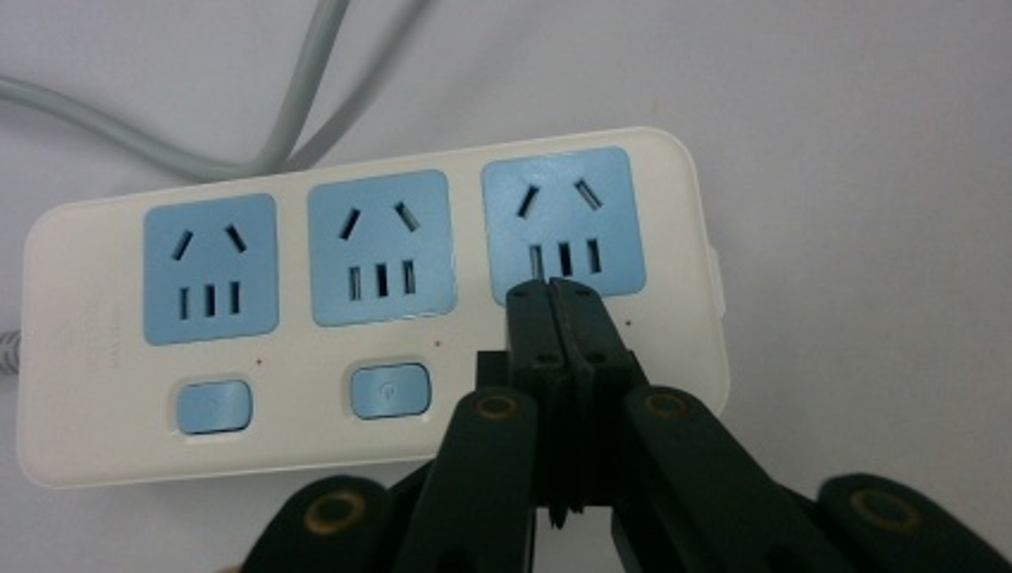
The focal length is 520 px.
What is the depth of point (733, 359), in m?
0.143
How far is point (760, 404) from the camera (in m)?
0.141
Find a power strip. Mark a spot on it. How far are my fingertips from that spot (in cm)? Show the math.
Where the fingertips would meet: at (550, 321), depth ≈ 11.4 cm
Power strip: at (266, 313), depth ≈ 12.0 cm
Ahead = object depth - fingertip depth = 12.0 - 11.4 = 0.6 cm
Right of the fingertips ≈ -6.5 cm
Down from the fingertips ≈ -0.1 cm
Total distance = sqrt(ahead^2 + right^2 + down^2) = sqrt(0.6^2 + (-6.5)^2 + (-0.1)^2) = 6.5 cm
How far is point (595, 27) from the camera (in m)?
0.157
